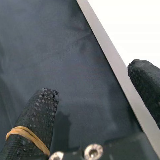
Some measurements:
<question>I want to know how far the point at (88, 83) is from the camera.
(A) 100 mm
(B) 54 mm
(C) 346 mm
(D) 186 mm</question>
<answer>D</answer>
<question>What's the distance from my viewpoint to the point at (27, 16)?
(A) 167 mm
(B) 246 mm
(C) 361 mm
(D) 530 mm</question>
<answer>B</answer>
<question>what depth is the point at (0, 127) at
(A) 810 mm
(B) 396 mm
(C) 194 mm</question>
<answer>C</answer>
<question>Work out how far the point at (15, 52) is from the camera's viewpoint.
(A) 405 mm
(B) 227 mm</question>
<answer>B</answer>
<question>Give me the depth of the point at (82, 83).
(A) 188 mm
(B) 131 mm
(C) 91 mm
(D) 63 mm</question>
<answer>A</answer>
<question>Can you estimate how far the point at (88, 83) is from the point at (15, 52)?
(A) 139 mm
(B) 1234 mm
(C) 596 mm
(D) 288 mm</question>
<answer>A</answer>
